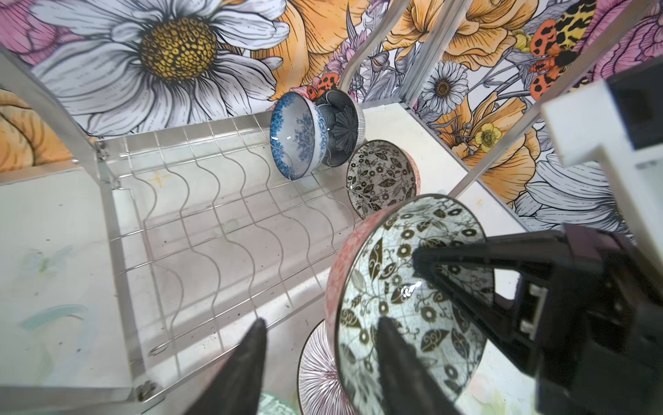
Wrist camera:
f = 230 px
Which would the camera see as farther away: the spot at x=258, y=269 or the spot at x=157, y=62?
The spot at x=157, y=62.
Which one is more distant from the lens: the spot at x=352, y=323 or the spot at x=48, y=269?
The spot at x=48, y=269.
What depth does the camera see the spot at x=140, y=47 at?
30.7 cm.
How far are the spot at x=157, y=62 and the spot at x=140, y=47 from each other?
2.4 cm.
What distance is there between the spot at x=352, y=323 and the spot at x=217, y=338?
16.3 cm.
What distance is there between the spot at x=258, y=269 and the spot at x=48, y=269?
23.6 cm.
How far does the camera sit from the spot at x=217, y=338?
23.5 cm.
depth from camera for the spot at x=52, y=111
22.9 cm.
